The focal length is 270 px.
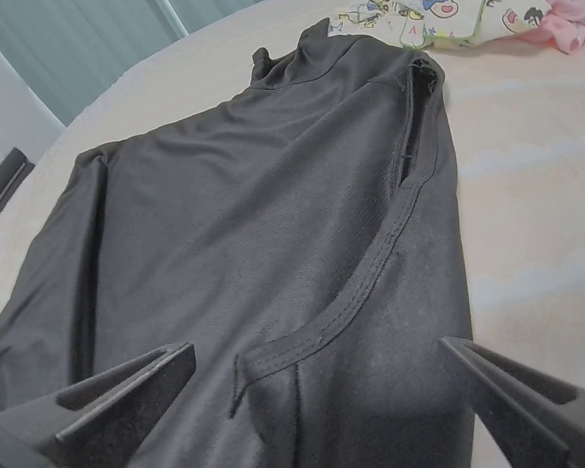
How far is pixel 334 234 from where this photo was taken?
0.144 meters

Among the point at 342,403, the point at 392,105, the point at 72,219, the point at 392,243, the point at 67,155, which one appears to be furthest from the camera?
the point at 67,155

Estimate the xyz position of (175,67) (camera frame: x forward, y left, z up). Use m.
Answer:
(0.609, 0.320, 0.438)

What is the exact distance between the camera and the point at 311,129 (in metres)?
0.198

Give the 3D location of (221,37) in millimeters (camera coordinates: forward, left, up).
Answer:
(634, 211, 549)

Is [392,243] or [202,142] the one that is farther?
[202,142]

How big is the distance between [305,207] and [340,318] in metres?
0.071

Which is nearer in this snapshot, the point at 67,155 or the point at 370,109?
the point at 370,109

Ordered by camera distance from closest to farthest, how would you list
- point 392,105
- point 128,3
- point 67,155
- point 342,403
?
point 342,403 < point 392,105 < point 67,155 < point 128,3

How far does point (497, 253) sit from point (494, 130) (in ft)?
0.308

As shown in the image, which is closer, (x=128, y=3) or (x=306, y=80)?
(x=306, y=80)

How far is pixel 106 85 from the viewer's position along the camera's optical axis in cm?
163.2

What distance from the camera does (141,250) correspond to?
0.667ft

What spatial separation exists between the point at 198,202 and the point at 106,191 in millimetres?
185

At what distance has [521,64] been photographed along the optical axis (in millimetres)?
165

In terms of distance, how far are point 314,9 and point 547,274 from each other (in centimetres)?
64.5

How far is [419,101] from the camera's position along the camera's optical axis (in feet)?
0.549

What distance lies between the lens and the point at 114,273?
0.201 m

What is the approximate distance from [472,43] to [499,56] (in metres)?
0.030

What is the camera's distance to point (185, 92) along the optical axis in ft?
1.371

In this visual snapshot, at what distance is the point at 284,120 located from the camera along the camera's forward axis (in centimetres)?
22.5

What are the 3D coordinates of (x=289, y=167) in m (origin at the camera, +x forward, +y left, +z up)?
(0.186, 0.002, 0.047)

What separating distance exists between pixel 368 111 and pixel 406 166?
6.7 centimetres
